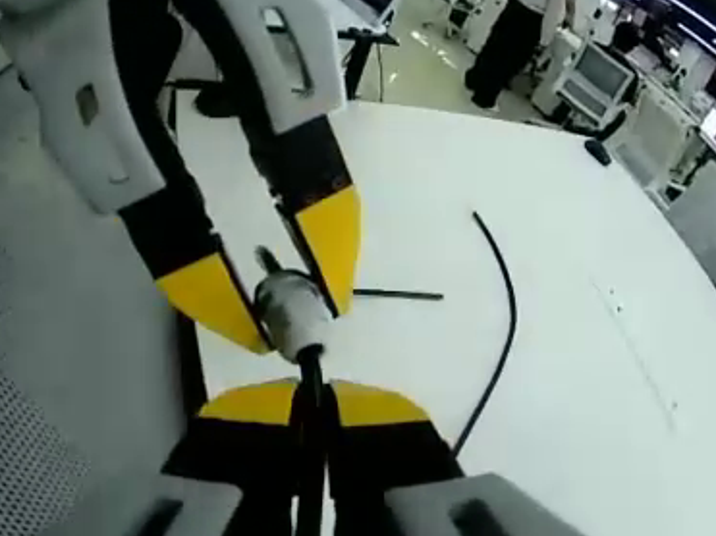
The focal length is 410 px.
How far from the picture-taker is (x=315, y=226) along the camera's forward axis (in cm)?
11.4

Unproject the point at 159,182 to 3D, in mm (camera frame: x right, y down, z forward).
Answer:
(-50, -21, 93)

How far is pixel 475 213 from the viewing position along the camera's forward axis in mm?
574

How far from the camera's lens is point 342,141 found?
57.7 centimetres

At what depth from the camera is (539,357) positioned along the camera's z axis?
439 millimetres

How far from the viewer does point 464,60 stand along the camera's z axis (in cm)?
337.4

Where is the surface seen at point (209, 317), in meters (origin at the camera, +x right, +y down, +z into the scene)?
(-0.043, 0.015, 0.113)

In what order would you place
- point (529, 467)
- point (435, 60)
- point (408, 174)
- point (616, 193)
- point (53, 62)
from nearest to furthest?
point (53, 62), point (529, 467), point (408, 174), point (616, 193), point (435, 60)

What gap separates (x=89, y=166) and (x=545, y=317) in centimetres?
51.4

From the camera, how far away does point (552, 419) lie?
38.9cm

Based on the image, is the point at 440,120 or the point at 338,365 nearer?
the point at 338,365

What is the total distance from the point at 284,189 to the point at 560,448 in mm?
414

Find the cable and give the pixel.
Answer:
[307, 509]

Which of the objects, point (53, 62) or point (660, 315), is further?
point (660, 315)

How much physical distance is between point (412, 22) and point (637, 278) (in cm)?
404.7

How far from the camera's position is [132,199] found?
9.1cm

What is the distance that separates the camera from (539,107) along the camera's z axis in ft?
9.965

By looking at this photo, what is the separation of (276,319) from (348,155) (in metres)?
0.471
